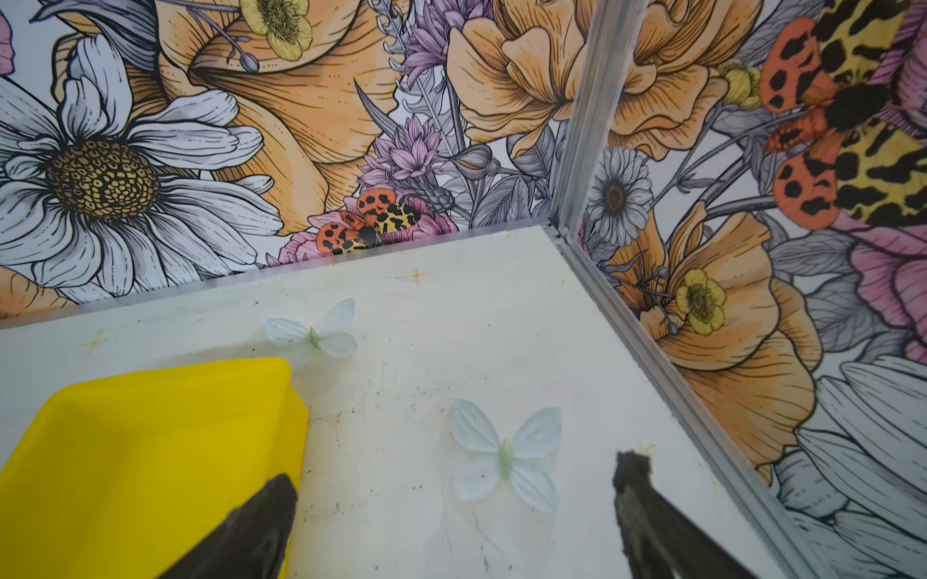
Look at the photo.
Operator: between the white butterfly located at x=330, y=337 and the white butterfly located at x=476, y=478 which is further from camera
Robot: the white butterfly located at x=330, y=337
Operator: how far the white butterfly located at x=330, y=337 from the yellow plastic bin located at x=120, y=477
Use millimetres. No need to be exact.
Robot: 201 mm
